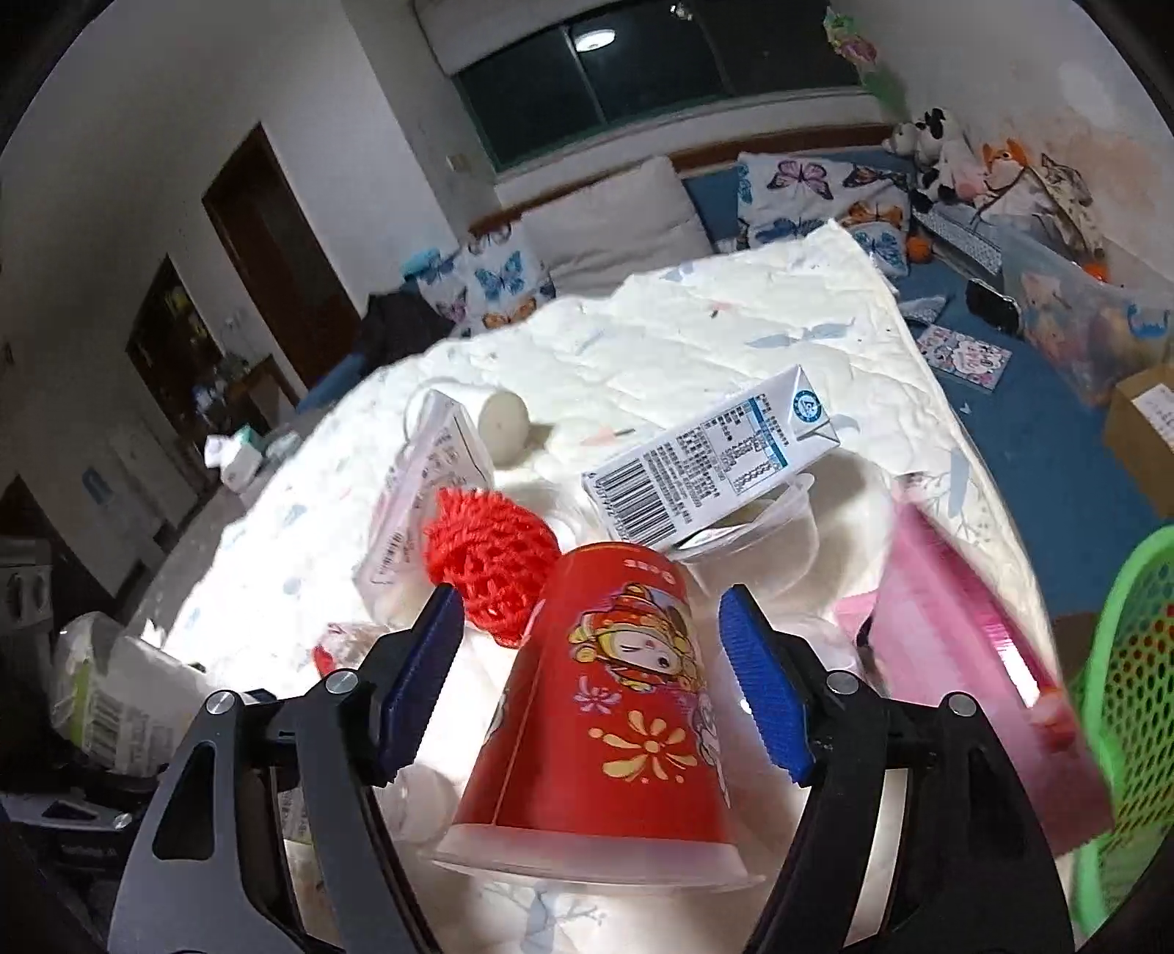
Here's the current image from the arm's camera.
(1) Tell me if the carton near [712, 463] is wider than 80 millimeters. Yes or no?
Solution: No
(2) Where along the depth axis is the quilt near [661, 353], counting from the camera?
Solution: About 386 millimeters.
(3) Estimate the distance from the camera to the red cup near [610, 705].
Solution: 89 millimeters or so.
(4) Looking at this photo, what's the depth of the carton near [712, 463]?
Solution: About 175 millimeters from the camera.
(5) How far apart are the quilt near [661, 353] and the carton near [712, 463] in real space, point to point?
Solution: Straight line: 235 millimeters.
